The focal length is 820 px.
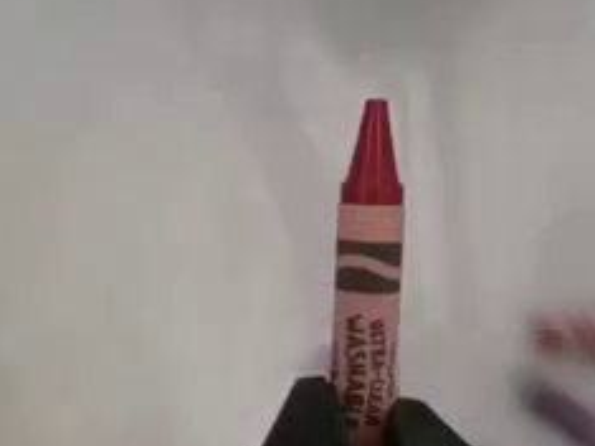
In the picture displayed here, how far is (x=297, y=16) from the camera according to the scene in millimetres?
258

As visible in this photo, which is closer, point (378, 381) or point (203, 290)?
point (378, 381)

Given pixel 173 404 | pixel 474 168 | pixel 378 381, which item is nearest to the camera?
pixel 378 381

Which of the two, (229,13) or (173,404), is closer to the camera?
(173,404)

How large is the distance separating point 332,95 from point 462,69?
0.043 m

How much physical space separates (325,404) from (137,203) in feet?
0.449

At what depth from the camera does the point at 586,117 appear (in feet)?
0.854

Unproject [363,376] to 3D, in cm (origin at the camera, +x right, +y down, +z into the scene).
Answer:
(0.8, 1.8, 9.7)

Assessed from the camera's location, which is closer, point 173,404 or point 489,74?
point 173,404

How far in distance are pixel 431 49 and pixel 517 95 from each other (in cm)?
3.0

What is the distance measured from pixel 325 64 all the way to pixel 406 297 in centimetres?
7.6

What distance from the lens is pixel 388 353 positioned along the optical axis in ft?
0.318

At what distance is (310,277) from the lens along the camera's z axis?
0.222 meters

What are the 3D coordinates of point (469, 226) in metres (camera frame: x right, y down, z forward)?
(0.049, 0.001, 0.237)

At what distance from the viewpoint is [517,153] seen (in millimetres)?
251

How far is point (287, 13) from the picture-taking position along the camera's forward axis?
0.257 m

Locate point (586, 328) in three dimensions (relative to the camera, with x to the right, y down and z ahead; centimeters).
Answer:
(8.1, 3.0, 22.8)

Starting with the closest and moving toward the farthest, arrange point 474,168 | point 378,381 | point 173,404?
point 378,381
point 173,404
point 474,168

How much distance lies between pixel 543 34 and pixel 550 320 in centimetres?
9.8

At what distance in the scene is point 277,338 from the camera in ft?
0.700

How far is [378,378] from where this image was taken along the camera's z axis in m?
0.097

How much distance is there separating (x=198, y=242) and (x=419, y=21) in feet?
0.340

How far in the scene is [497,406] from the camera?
8.48 inches
